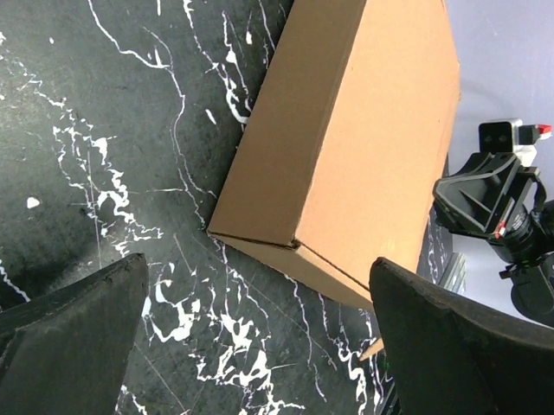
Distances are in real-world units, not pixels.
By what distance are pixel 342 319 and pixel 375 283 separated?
23.5cm

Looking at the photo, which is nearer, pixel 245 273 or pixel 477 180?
pixel 245 273

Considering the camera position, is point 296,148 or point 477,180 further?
point 477,180

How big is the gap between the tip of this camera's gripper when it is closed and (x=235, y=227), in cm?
5.2

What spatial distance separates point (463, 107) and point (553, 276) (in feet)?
0.894

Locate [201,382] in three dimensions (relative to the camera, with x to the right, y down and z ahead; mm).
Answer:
(-45, 104, 219)

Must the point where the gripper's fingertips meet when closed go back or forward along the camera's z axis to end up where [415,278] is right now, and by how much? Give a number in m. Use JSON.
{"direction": "back", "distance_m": 0.039}

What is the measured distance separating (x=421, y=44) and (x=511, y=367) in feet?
0.939

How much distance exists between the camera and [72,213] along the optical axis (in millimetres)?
153

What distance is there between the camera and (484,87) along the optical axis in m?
0.554

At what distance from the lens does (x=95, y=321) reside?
0.101m

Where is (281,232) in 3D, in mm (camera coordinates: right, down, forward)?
(2, 12, 179)

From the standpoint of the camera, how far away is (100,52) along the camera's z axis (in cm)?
15.7

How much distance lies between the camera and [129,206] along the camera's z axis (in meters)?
0.174

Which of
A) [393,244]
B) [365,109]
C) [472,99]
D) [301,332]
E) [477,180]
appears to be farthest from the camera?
[472,99]

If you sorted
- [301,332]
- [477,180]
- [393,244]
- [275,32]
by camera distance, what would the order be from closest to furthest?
[275,32] → [393,244] → [301,332] → [477,180]

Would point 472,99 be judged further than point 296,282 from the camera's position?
Yes

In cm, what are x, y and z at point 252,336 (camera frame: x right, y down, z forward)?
(-1.7, 8.8, 25.4)

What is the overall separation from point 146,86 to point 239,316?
0.150m

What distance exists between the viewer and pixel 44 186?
14.4 cm

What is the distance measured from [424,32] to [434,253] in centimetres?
39.0

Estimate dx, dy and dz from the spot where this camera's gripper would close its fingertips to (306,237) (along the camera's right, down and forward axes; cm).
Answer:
(2.2, -0.5, 3.2)

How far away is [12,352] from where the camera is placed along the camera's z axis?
0.217 ft

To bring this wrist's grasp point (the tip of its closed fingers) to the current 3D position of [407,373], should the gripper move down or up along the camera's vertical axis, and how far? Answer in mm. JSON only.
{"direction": "down", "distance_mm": 30}

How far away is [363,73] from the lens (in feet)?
0.711

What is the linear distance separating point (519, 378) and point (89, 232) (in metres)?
0.157

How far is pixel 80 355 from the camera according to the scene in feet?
0.301
